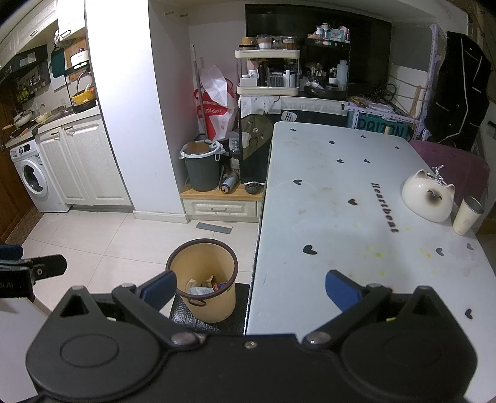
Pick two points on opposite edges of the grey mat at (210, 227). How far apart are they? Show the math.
Real size: about 25.5 cm
Endpoints: (196, 225), (231, 231)
Apparent size = sqrt((231 - 196)^2 + (231 - 225)^2) = 36 px
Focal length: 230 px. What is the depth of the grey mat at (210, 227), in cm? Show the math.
Depth = focal length * real size / apparent size = 230 * 25.5 / 36 = 162.9 cm
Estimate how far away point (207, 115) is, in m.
1.353
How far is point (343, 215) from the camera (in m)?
0.564
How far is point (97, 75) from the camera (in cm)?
92.2
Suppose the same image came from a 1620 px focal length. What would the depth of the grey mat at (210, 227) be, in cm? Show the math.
Depth = focal length * real size / apparent size = 1620 * 25.5 / 36 = 1147.5 cm
